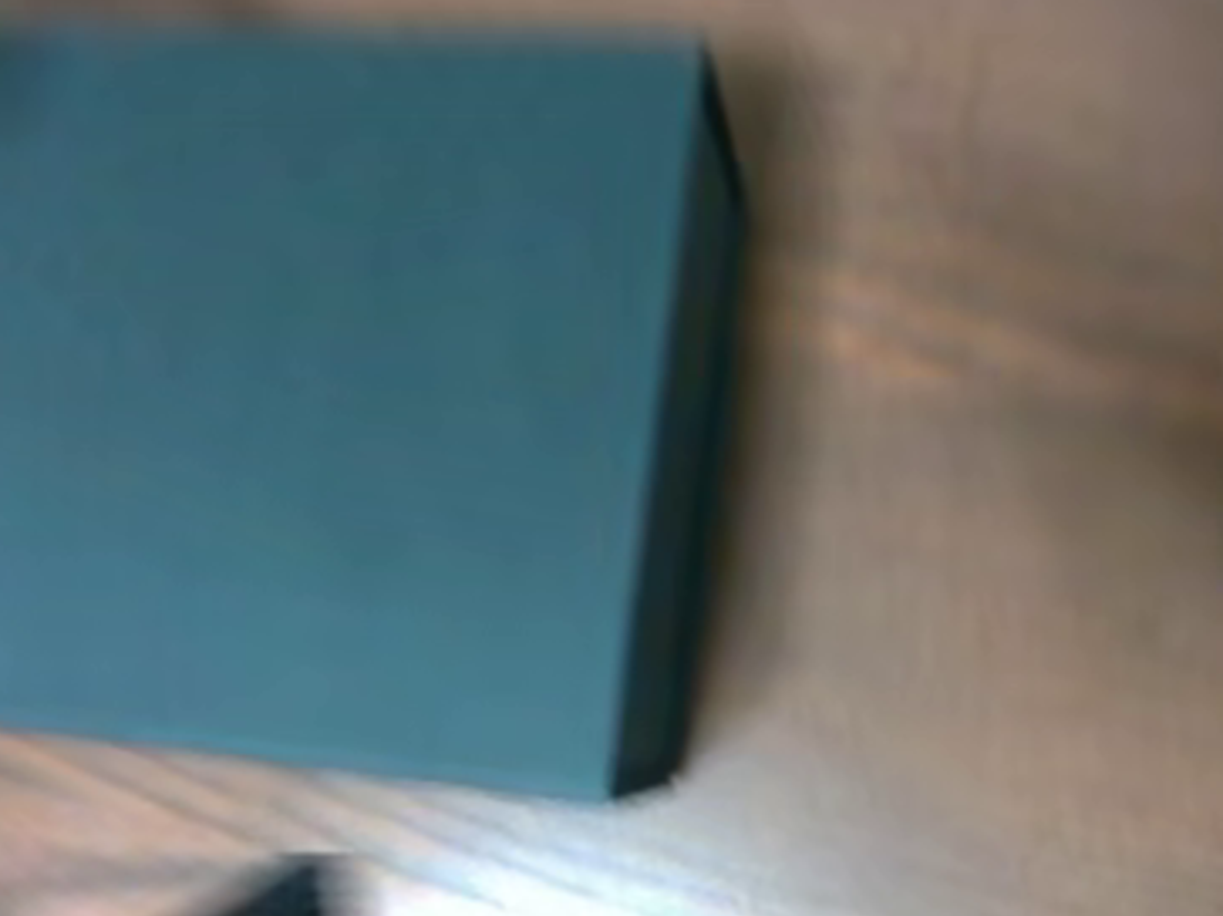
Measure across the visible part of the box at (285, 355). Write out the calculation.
Actual span ~ 17.5 cm
Edge pixels: (238, 751), (323, 36)
Apparent span = sqrt((323 - 238)**2 + (751 - 36)**2) = 720 px
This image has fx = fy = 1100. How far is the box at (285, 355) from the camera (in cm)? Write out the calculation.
Distance = focal length * actual span / apparent span = 1100 * 17.5 / 720 = 26.7 cm
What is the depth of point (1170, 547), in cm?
31.0
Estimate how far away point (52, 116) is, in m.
0.275
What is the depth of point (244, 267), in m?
0.262
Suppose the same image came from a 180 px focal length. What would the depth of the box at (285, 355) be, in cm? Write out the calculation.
Distance = focal length * actual span / apparent span = 180 * 17.5 / 720 = 4.4 cm
